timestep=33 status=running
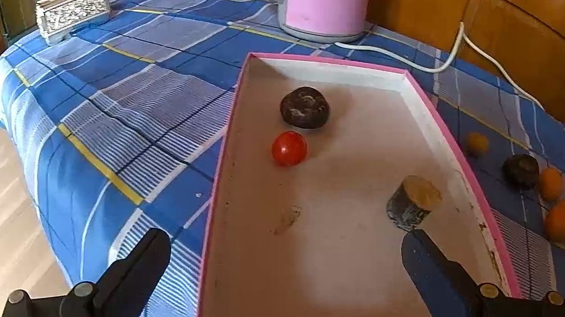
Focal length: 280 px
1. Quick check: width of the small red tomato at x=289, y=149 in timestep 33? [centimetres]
2.7
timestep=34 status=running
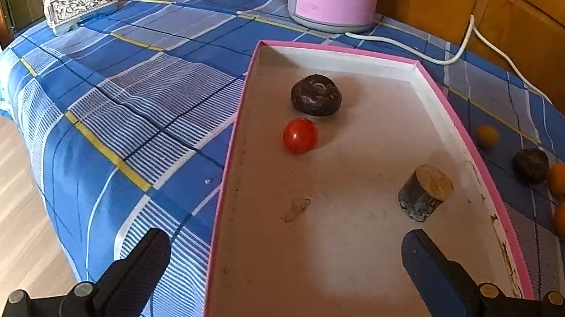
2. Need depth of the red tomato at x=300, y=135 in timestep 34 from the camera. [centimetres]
19.8
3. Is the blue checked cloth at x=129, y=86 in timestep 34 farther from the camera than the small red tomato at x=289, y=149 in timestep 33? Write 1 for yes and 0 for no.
1
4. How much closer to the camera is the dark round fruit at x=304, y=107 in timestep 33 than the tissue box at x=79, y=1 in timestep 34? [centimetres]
16.8
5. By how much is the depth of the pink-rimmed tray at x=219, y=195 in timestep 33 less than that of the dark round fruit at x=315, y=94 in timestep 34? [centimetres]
6.3
